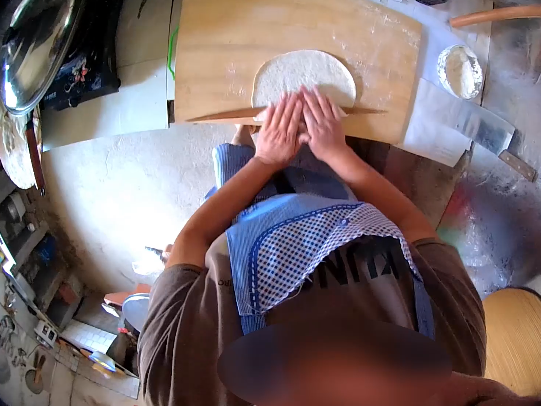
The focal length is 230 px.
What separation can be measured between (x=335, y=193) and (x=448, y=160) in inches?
16.53

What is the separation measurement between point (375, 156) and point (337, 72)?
92.2 cm

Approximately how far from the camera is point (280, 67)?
41.4 centimetres

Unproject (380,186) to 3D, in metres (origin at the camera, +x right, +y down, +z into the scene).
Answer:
(0.197, -0.031, 0.373)

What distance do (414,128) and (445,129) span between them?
13.7 cm

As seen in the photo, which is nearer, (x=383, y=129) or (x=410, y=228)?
(x=410, y=228)

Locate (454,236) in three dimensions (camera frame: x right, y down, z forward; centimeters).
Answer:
(63.2, 11.2, 58.3)

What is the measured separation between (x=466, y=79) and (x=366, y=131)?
0.366 m

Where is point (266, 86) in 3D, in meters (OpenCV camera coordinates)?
(-0.011, -0.249, 0.438)

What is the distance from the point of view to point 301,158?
62.9cm

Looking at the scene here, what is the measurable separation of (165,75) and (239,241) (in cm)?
47.4

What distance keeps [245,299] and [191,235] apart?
0.185 meters

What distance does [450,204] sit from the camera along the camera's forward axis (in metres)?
0.615

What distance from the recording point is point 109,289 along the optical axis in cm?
217.0

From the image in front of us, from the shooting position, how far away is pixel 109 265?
1.912 metres

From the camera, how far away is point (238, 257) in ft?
0.764

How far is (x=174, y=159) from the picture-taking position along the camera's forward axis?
4.360 ft

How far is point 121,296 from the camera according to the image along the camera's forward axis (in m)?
1.455

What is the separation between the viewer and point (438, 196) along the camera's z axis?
2.214 feet
